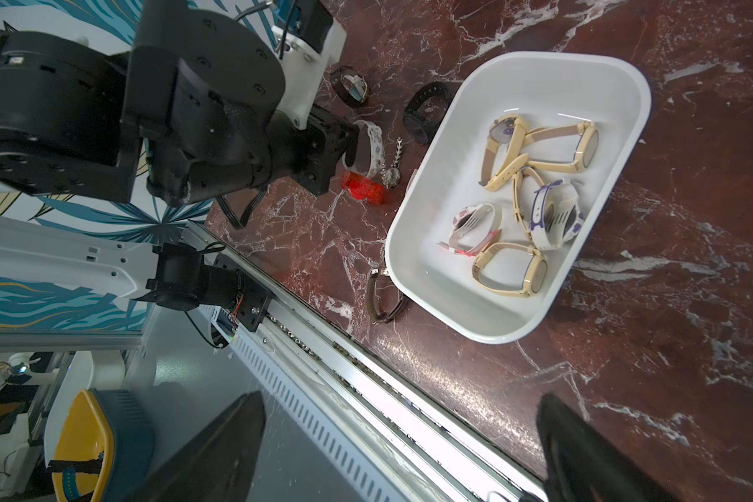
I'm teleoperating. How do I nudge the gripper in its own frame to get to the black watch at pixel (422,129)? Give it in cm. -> 3.2 centimeters right, then 5.2 centimeters up, then 31.7 centimeters forward
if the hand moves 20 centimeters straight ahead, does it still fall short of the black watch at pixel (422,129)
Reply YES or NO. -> YES
